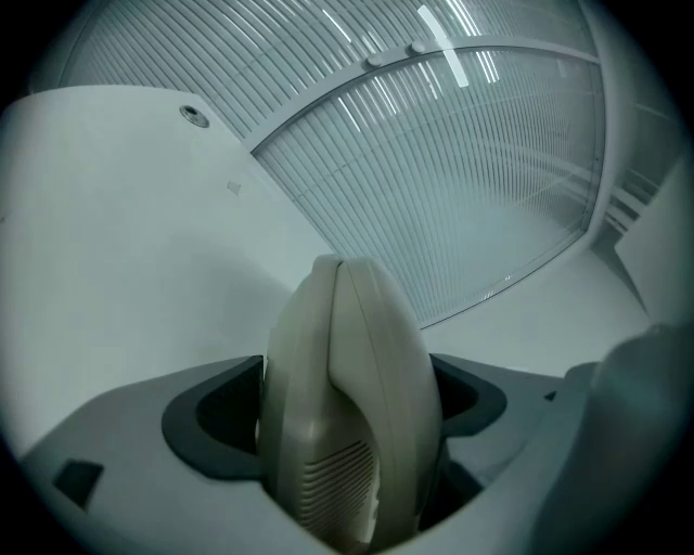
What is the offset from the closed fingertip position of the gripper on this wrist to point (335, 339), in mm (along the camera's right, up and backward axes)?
(-15, 17, 18)

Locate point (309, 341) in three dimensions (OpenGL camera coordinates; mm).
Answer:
(-22, -38, -91)

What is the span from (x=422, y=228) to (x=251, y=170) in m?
0.473

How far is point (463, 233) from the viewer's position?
0.495 m

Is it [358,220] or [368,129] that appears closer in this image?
[368,129]

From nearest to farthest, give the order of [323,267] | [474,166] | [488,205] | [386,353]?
1. [386,353]
2. [323,267]
3. [474,166]
4. [488,205]

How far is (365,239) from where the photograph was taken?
482 mm

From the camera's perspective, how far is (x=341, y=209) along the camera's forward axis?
416 millimetres

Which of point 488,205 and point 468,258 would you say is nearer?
point 488,205

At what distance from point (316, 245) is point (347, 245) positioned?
0.429ft

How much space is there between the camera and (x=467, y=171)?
357 mm

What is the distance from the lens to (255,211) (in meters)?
0.224

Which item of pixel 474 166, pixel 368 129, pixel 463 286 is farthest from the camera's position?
pixel 463 286

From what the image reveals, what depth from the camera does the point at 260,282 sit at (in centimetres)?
17.9

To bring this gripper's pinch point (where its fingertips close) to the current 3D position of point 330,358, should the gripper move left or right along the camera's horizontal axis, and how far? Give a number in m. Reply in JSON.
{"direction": "left", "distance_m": 0.018}

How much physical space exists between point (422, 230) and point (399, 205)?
119mm

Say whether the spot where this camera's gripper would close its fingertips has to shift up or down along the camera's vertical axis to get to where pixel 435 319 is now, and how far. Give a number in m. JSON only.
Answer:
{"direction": "down", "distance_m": 0.182}

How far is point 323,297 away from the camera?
102mm

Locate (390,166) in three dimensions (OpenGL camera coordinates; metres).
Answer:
(0.107, 0.274, -0.352)

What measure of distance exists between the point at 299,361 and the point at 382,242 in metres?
0.459

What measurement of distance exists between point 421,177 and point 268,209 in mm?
380

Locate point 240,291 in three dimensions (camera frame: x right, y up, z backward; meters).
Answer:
(-0.108, -0.014, -0.148)

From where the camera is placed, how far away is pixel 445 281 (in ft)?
2.119

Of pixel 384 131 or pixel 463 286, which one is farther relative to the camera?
pixel 463 286

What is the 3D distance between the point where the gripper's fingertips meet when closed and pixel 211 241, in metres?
0.172

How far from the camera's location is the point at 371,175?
0.363 metres

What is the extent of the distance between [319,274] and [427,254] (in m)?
0.533
